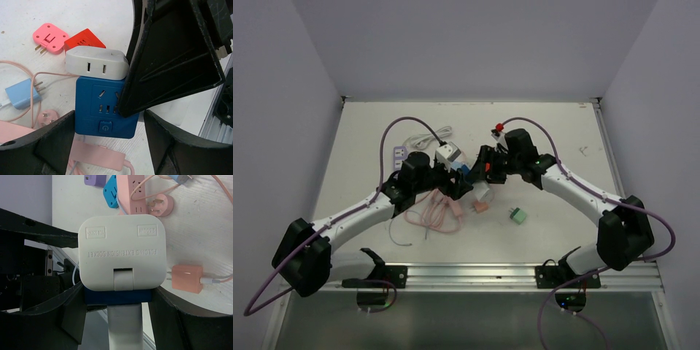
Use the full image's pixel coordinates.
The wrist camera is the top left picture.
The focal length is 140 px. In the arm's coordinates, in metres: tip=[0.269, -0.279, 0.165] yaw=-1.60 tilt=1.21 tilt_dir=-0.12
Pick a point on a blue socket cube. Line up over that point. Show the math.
Blue socket cube: at (104, 109)
Spot straight below the gripper: (110, 112)
Error right in the picture ~ -0.011 m
Error up in the picture ~ -0.002 m
Picture right, in the arm's axes = (cos(yaw), sin(yaw)) = (cos(-1.60), sin(-1.60)) = (-0.029, -1.000)
Picture up, in the arm's axes = (-sin(yaw), cos(yaw)) = (1.000, -0.029)
Move = error right * picture right + error up * picture up = -0.011 * (-0.029, -1.000) + (-0.002) * (1.000, -0.029) = (-0.002, 0.011) m
Target = tip + move = (0.269, -0.279) + (-0.002, 0.011) = (0.267, -0.268) m
Length of the move = sqrt((-0.002)**2 + 0.011**2) = 0.011 m
Lined up before moving (within 0.02 m)? 0.011 < 0.02, so yes
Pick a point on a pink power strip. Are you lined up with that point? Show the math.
Pink power strip: at (96, 154)
Spot straight below the gripper: (110, 112)
Error right in the picture ~ -0.003 m
Error up in the picture ~ -0.048 m
Picture right, in the arm's axes = (cos(yaw), sin(yaw)) = (cos(-1.60), sin(-1.60)) = (-0.029, -1.000)
Picture up, in the arm's axes = (-sin(yaw), cos(yaw)) = (1.000, -0.029)
Move = error right * picture right + error up * picture up = -0.003 * (-0.029, -1.000) + (-0.048) * (1.000, -0.029) = (-0.048, 0.004) m
Target = tip + move = (0.269, -0.279) + (-0.048, 0.004) = (0.221, -0.275) m
Length of the move = sqrt((-0.048)**2 + 0.004**2) = 0.048 m
Lined up (within 0.02 m)? 0.048 >= 0.02, so no
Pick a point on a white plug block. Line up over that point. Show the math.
White plug block: at (95, 63)
Spot straight below the gripper: (110, 112)
Error right in the picture ~ -0.023 m
Error up in the picture ~ 0.028 m
Picture right, in the arm's axes = (cos(yaw), sin(yaw)) = (cos(-1.60), sin(-1.60)) = (-0.029, -1.000)
Picture up, in the arm's axes = (-sin(yaw), cos(yaw)) = (1.000, -0.029)
Move = error right * picture right + error up * picture up = -0.023 * (-0.029, -1.000) + 0.028 * (1.000, -0.029) = (0.029, 0.022) m
Target = tip + move = (0.269, -0.279) + (0.029, 0.022) = (0.298, -0.257) m
Length of the move = sqrt(0.029**2 + 0.022**2) = 0.036 m
Lined up before moving (within 0.02 m)? 0.036 >= 0.02, so no
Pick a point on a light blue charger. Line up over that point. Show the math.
Light blue charger: at (22, 98)
Spot straight below the gripper: (110, 112)
Error right in the picture ~ -0.131 m
Error up in the picture ~ 0.040 m
Picture right, in the arm's axes = (cos(yaw), sin(yaw)) = (cos(-1.60), sin(-1.60)) = (-0.029, -1.000)
Picture up, in the arm's axes = (-sin(yaw), cos(yaw)) = (1.000, -0.029)
Move = error right * picture right + error up * picture up = -0.131 * (-0.029, -1.000) + 0.040 * (1.000, -0.029) = (0.044, 0.130) m
Target = tip + move = (0.269, -0.279) + (0.044, 0.130) = (0.313, -0.149) m
Length of the move = sqrt(0.044**2 + 0.130**2) = 0.137 m
Lined up before moving (within 0.02 m)? 0.137 >= 0.02, so no
